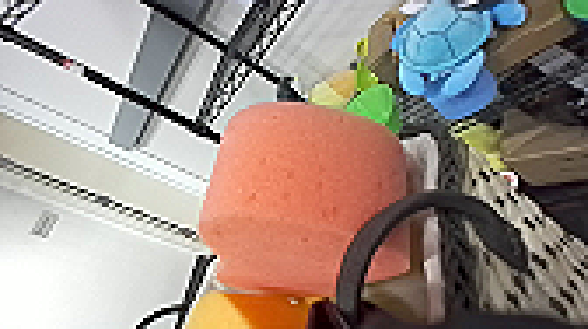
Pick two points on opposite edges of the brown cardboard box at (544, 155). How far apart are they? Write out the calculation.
Real size ≈ 15.5 cm
Endpoints: (544, 120), (544, 183)
Size in pixels = 183 - 120 = 63 px
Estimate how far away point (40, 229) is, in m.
2.40
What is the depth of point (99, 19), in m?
1.00
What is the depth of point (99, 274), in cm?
252.7
